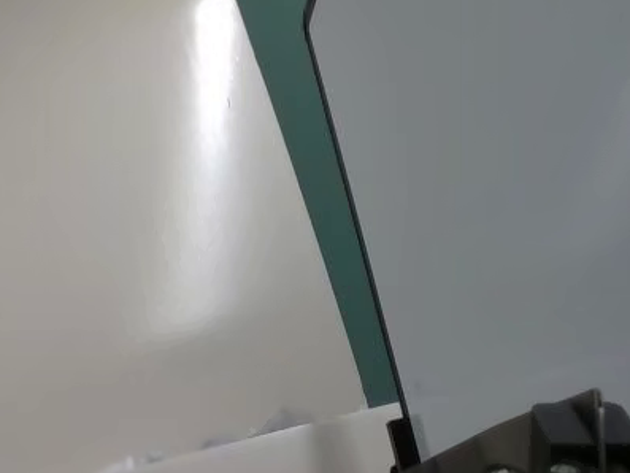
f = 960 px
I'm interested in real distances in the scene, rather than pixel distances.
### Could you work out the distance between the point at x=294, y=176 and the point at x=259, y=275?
16.9 cm

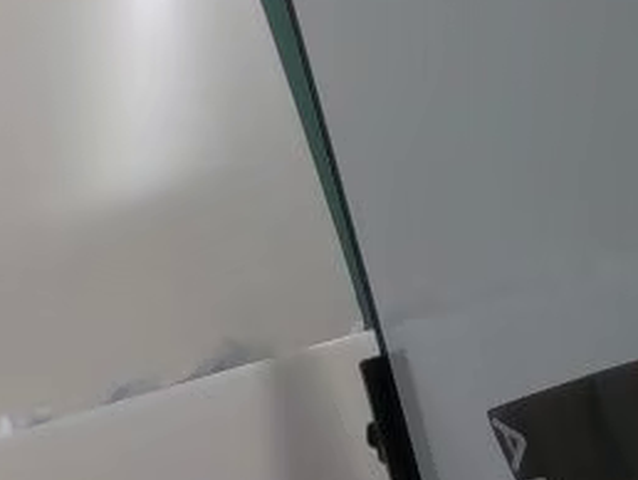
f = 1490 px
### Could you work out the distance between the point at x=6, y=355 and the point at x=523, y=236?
84.0 cm

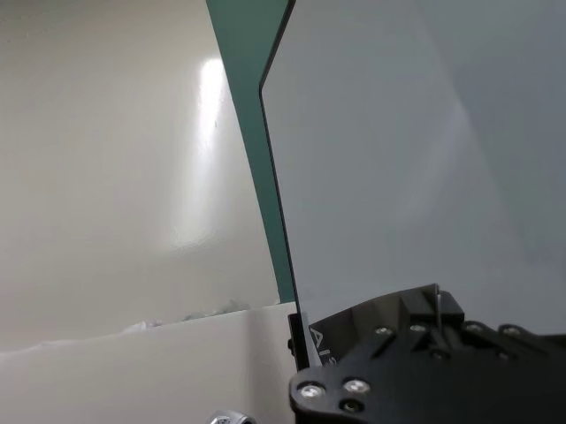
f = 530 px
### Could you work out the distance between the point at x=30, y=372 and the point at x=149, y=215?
47.4 cm

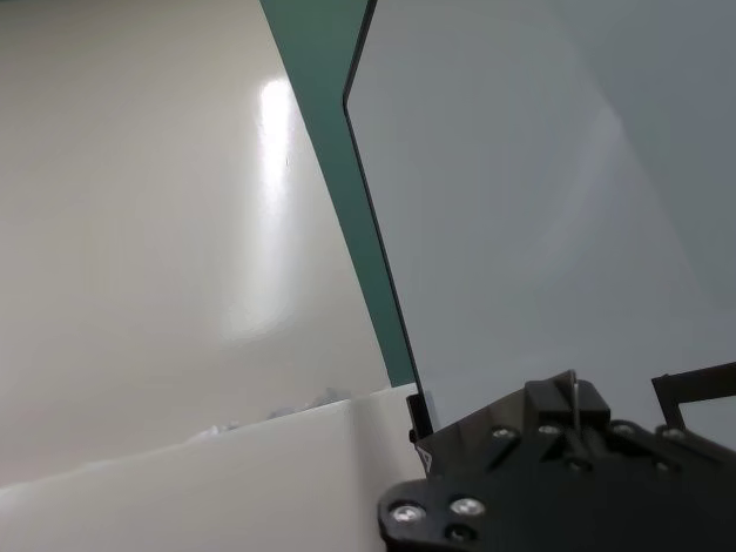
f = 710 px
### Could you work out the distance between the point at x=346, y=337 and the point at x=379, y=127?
58.3 cm

